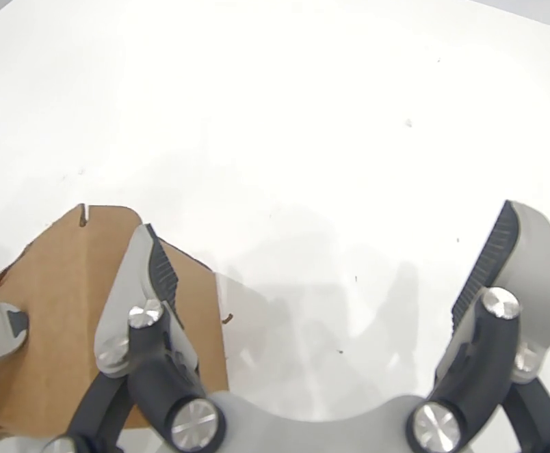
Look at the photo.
In this image, the depth of point <270, 135> is roughly 277mm.
Between point <507, 104> and point <16, 171>, the nearer to the camera turns out to be point <507, 104>.
The depth of point <162, 113> is 304mm.
Looking through the camera, point <255, 81> is about 303mm away.
The camera is separated from point <273, 216> by 249mm.
The estimated depth of point <234, 152> from the camera is 275mm.
